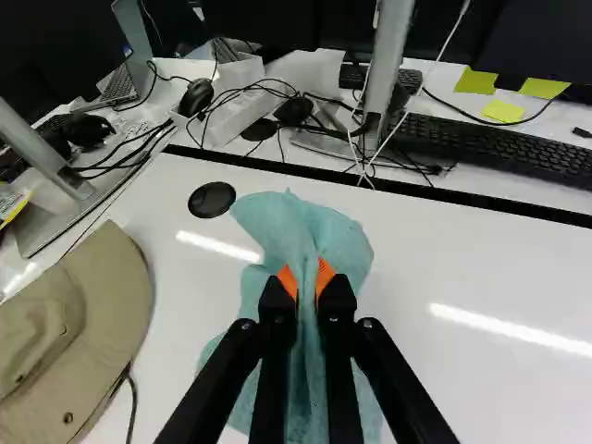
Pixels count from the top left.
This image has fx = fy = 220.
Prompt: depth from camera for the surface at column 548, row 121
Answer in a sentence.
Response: The camera sees the surface at column 548, row 121 at a depth of 49.4 centimetres.

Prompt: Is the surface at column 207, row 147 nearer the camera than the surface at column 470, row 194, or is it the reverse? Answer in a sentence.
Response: Between the surface at column 207, row 147 and the surface at column 470, row 194, the one more in the foreground is the surface at column 470, row 194.

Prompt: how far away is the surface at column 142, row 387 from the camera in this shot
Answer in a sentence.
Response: In camera coordinates, the surface at column 142, row 387 has a depth of 25.9 centimetres.

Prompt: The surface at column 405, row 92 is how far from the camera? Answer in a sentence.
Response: From where the picture was taken, the surface at column 405, row 92 is about 50.8 centimetres away.

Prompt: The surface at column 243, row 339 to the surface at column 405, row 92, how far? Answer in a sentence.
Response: The surface at column 243, row 339 and the surface at column 405, row 92 sit about 60.8 centimetres from each other.

